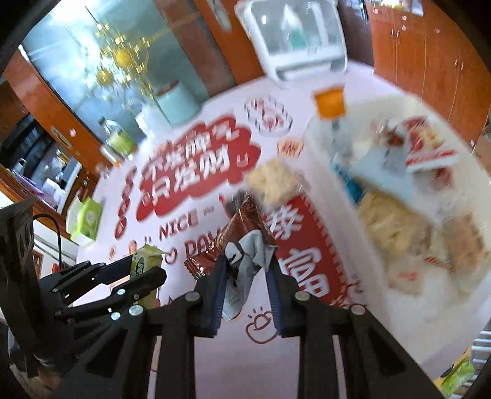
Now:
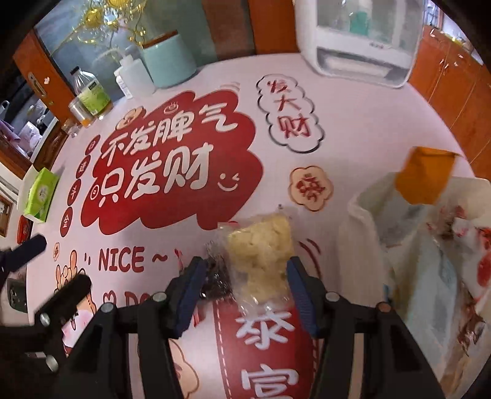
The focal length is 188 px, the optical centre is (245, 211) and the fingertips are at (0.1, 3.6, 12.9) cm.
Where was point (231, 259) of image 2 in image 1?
[254, 190]
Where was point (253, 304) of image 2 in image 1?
[273, 210]
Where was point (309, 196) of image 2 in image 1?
[290, 152]
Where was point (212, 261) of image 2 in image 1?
[243, 195]
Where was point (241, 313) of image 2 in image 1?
[267, 218]
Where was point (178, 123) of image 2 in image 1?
[200, 141]
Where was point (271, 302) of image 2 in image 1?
[283, 205]
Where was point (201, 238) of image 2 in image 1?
[233, 188]
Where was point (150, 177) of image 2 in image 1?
[191, 174]
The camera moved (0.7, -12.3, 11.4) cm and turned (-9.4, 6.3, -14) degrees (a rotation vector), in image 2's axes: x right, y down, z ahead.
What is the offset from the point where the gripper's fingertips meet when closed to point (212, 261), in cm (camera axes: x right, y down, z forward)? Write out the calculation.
In image 1: (243, 195)
Lens distortion: small
With the camera's turn undone = (243, 195) rotated by (9.4, -6.3, 14) degrees = (230, 161)
Shift in y = 161 - 261 = -100 px
Pixels from centre = 161 - 211 = -50 px
Depth = (focal length · move down - pixels from centre · move ahead) / shift = (188 · (-12.3) - (-50) · 11.4) / (-100) = (-2312.4 - (-570)) / (-100) = -1742.4 / (-100) = 17.4 cm
Right of the camera ≈ -3.2 cm
Down from the camera ≈ 4.8 cm
From the fingertips = (right, down, depth) - fingertips = (-3.2, 4.8, 17.4) - (0.1, 3.6, 12.9) = (-3.3, 1.2, 4.5) cm
Between the fingers? no
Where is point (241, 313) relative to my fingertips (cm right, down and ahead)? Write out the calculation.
In image 1: (267, 218)
Lens distortion: too large to triangulate
Depth by eye ≈ 15.5 cm
Right of the camera ≈ -0.4 cm
Down from the camera ≈ 9.4 cm
From the fingertips = (right, down, depth) - fingertips = (-0.4, 9.4, 15.5) - (0.1, 3.6, 12.9) = (-0.5, 5.8, 2.6) cm
Between the fingers? no
